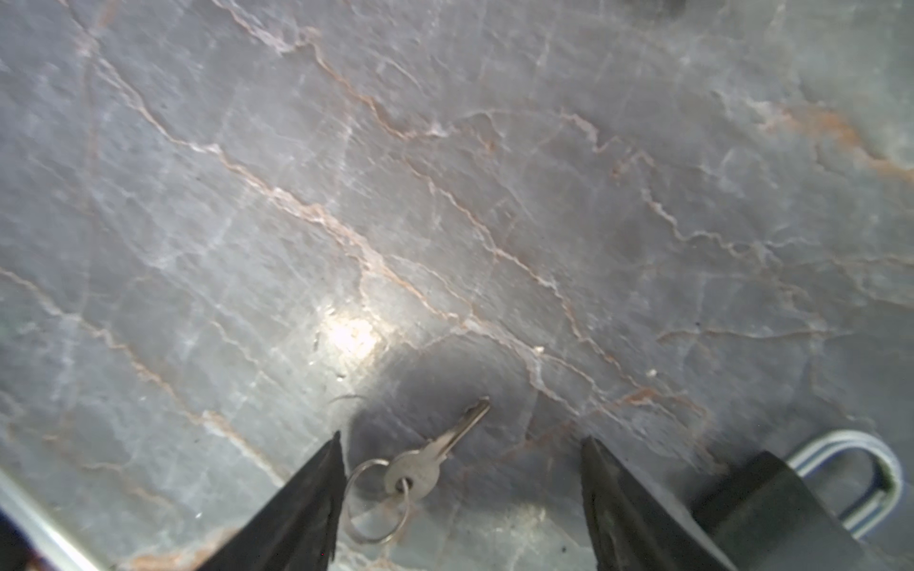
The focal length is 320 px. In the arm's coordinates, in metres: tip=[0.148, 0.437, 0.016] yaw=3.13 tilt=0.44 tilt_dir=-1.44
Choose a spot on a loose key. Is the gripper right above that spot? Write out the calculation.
Loose key: at (429, 462)
Spot straight below the gripper: (460, 447)
Error right in the image ≈ -0.010 m
Error up in the image ≈ -0.004 m
Image right, in the arm's axes = (cos(yaw), sin(yaw)) = (cos(3.13), sin(3.13)) = (-1.000, 0.012)
Image up, in the arm's axes = (-sin(yaw), cos(yaw)) = (-0.012, -1.000)
Move = error right · image right + error up · image up = -0.010 · (-1.000, 0.012) + (-0.004) · (-0.012, -1.000) = (0.010, 0.004) m
New position = tip + move = (0.148, 0.437) + (0.010, 0.004) = (0.158, 0.441) m
Distance to move = √(0.010² + 0.004²) = 0.011 m
Lined up (within 0.02 m)? 0.011 < 0.02, so yes
